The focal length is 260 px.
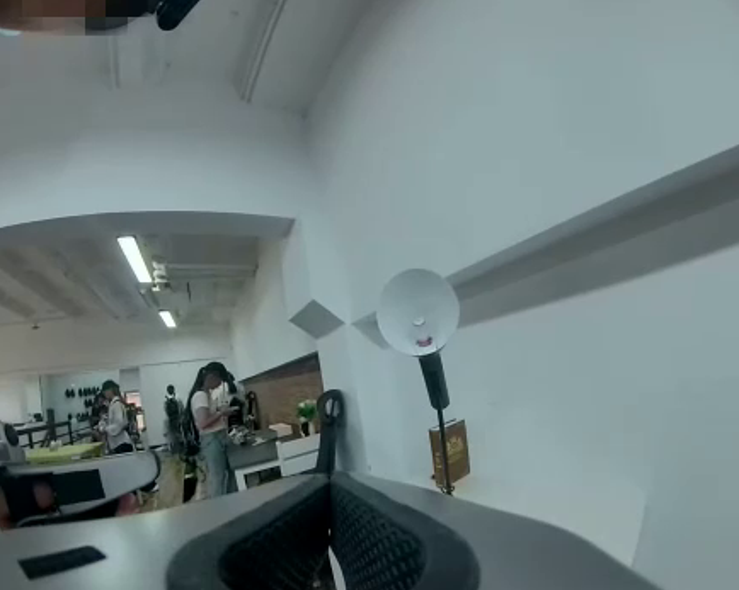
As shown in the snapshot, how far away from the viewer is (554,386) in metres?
0.656

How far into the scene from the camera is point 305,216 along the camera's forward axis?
4.465ft

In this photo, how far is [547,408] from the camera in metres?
0.659

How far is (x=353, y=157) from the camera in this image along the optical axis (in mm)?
1251

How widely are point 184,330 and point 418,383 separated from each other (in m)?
6.032

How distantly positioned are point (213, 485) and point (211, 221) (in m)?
2.051

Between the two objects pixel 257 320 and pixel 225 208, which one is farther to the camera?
pixel 257 320

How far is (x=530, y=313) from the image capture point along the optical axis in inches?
29.23

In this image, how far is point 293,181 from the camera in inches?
58.77

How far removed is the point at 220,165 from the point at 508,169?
4.546 ft

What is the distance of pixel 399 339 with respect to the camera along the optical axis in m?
0.467

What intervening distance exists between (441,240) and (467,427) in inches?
26.92

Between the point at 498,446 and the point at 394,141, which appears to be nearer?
the point at 498,446

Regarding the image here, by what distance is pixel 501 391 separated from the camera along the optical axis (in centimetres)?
79.0

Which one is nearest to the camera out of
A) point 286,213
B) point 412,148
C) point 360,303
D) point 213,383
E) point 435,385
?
point 435,385

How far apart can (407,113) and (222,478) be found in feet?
8.817

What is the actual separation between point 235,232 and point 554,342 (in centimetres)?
156.9

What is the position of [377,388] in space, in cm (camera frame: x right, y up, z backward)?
(4.4, -45.9, -121.8)

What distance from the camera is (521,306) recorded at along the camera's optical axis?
0.766 m

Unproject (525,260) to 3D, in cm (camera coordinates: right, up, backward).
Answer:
(47.8, 11.7, -76.0)

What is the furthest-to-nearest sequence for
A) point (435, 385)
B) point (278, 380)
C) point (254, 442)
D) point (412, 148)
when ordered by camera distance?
point (278, 380) → point (254, 442) → point (412, 148) → point (435, 385)

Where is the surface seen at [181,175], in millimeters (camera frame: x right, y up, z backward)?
(-954, 675, -1134)
